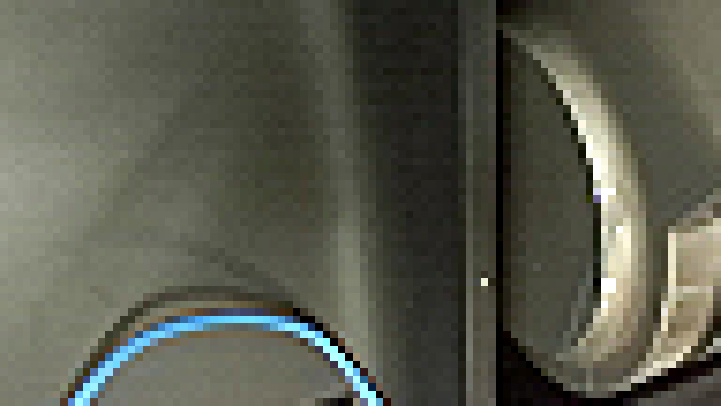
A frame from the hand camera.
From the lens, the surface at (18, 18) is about 178 millimeters away.
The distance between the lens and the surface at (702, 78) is 135 millimeters.
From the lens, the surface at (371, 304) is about 230 millimeters away.
